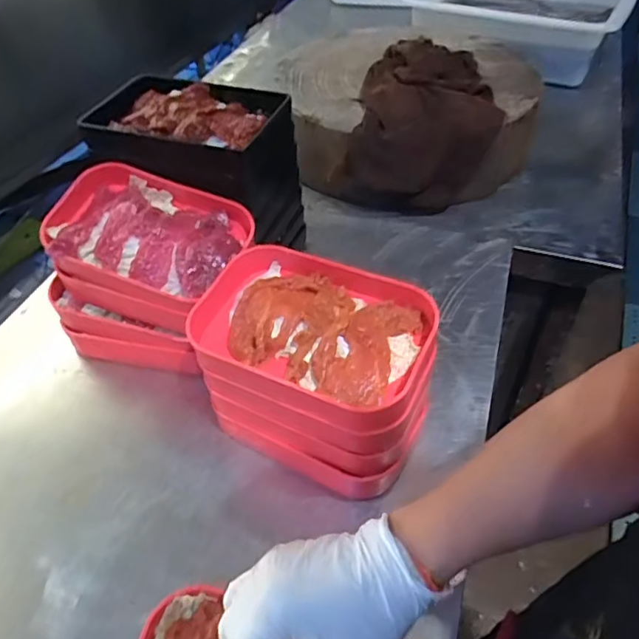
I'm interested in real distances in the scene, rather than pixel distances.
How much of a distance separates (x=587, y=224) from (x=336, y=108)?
14.55 inches

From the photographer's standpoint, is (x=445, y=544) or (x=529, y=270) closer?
(x=445, y=544)

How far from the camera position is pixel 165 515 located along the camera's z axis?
48.3 cm

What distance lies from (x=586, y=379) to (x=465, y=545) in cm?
13.0

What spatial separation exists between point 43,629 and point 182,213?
0.379 m

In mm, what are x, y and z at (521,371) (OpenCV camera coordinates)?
(317, 81, 895)

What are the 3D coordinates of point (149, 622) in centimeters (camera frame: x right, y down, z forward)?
(-11.9, 21.2, 39.8)

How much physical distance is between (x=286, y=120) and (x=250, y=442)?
336mm

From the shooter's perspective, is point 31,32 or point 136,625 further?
point 31,32

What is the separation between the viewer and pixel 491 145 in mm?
760

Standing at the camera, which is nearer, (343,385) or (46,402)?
(343,385)

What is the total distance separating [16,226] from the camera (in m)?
1.526

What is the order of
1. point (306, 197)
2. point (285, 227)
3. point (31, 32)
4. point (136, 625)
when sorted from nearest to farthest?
point (136, 625), point (285, 227), point (306, 197), point (31, 32)

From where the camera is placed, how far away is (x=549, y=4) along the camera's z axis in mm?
1006

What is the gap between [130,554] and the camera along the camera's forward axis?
1.514 ft

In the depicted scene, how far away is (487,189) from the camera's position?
2.735 ft

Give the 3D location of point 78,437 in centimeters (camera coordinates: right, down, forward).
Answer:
(-23.5, 11.5, 55.6)

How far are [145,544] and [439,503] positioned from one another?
264mm

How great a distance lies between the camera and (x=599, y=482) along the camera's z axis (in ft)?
1.088

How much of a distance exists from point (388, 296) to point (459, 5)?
0.658 meters

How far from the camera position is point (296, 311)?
45.9 centimetres

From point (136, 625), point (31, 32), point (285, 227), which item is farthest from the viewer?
point (31, 32)

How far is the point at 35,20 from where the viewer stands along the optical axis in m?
1.532
